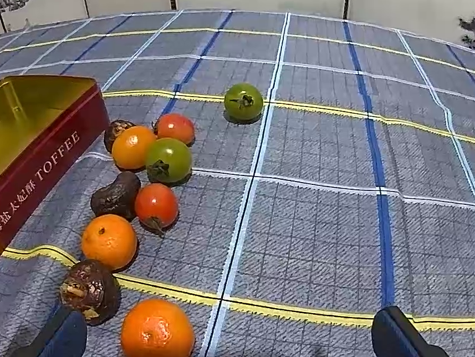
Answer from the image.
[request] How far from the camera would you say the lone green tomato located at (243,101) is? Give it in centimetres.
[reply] About 30.1 cm.
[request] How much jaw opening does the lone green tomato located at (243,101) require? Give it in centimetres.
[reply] About 3.9 cm.
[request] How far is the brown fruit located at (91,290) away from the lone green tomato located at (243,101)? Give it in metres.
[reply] About 0.209 m.
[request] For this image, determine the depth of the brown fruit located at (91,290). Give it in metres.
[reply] About 0.186 m.
